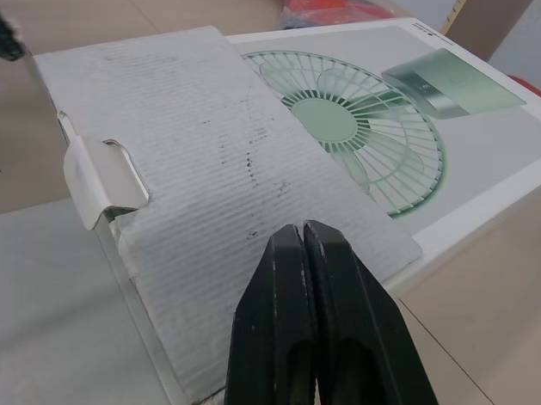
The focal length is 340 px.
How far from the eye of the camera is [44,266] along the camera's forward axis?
7.11 inches

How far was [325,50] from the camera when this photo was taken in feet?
0.609

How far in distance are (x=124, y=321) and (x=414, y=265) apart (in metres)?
0.139

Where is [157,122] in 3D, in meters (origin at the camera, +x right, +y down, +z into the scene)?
(-0.042, -0.030, 0.128)

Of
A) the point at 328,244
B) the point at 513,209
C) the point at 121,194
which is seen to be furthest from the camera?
the point at 513,209

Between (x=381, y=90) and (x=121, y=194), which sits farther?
(x=381, y=90)

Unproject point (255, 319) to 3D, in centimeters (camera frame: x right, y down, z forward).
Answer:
(-0.3, 2.3, 6.6)

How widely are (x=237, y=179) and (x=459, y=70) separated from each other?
0.165 meters

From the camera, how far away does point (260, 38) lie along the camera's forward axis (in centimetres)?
18.2

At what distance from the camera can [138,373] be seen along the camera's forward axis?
0.155 meters

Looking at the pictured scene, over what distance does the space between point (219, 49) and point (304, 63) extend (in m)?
0.043

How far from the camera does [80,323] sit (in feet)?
0.541

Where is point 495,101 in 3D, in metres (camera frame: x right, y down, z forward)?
(0.123, -0.055, 0.183)

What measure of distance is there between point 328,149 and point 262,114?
0.100 feet

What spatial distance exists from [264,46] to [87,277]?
153 mm

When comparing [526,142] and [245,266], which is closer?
[245,266]

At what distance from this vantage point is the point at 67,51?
0.479ft

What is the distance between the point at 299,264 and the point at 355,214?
45 mm

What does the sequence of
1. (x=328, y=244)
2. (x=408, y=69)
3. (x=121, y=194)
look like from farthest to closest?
1. (x=408, y=69)
2. (x=121, y=194)
3. (x=328, y=244)

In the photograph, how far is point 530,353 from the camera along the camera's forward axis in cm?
21.1

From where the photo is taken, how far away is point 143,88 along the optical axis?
0.139m

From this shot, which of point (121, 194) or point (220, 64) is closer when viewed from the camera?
point (121, 194)

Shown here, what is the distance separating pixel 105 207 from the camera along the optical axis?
3.88 inches
